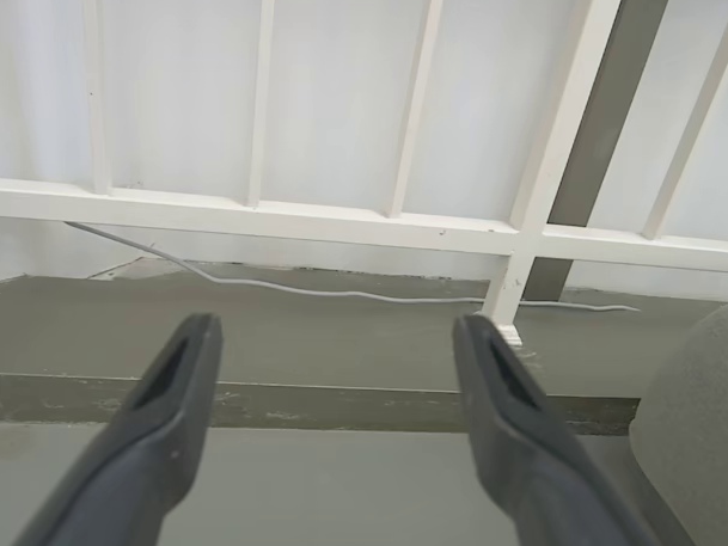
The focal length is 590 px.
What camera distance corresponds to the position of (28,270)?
0.884 m

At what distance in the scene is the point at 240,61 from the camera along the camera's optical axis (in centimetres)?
90.8

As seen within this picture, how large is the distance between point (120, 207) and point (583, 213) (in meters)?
0.778

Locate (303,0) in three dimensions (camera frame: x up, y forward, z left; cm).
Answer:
(41.2, 89.5, 9.4)

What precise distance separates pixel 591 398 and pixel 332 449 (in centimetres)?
37.4

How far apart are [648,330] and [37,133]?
3.387ft

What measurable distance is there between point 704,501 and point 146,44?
922 millimetres

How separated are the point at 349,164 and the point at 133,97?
0.369 m

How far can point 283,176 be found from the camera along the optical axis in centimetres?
101.1

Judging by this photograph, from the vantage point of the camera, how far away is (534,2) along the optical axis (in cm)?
96.2

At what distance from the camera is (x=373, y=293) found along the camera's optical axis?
100.5cm

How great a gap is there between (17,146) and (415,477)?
70.6 centimetres

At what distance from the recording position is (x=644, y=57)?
965 mm

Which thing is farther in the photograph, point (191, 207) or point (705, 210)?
point (705, 210)

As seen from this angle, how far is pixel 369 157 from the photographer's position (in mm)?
1027

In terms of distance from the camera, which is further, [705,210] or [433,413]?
[705,210]

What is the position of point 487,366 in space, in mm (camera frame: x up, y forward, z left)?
(-15, 95, -19)

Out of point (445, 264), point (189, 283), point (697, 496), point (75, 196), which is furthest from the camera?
point (445, 264)

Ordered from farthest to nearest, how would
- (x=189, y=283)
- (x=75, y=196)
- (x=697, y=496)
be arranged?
(x=189, y=283)
(x=75, y=196)
(x=697, y=496)

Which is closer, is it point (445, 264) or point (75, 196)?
point (75, 196)

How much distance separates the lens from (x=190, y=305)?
0.879m

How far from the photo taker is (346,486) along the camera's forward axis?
706 mm

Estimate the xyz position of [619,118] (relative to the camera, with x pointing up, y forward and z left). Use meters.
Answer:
(0.254, 1.008, -0.419)
